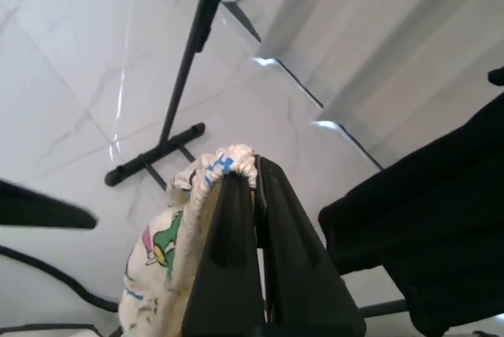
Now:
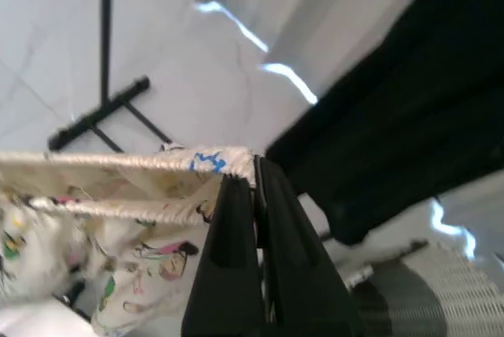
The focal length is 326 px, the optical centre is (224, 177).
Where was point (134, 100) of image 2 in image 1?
[188, 144]
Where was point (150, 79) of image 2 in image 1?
[205, 126]
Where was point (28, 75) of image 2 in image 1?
[96, 111]
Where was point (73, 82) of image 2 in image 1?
[135, 121]
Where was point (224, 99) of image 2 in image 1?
[273, 151]
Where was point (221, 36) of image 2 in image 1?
[275, 90]
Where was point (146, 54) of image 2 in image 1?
[204, 101]
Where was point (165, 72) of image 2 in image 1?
[220, 120]
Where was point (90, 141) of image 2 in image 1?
[143, 179]
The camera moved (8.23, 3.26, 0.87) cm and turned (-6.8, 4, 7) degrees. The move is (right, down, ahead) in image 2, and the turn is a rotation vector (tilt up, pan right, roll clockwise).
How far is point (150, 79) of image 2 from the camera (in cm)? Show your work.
In image 1: (205, 126)
Lens distortion: small
With the camera's turn undone = (205, 126) rotated by (6.8, -4, -7) degrees = (173, 89)
Shift in x = 173 - 150 = 23 px
Pixels from centre = 173 - 224 = -51 px
Depth = (focal length * move right - pixels from centre * move ahead) / shift = (326 * 8.23 - (-51) * 0.87) / 23 = (2682.98 - (-44.37)) / 23 = 2727.35 / 23 = 118.6 cm
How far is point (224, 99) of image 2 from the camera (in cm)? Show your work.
In image 1: (273, 151)
Lens distortion: small
With the camera's turn undone = (273, 151) rotated by (6.8, -4, -7) degrees = (245, 107)
Shift in x = 245 - 224 = 21 px
Pixels from centre = 245 - 224 = 21 px
Depth = (focal length * move right - pixels from centre * move ahead) / shift = (326 * 8.23 - 21 * 0.87) / 21 = (2682.98 - 18.27) / 21 = 2664.71 / 21 = 126.9 cm
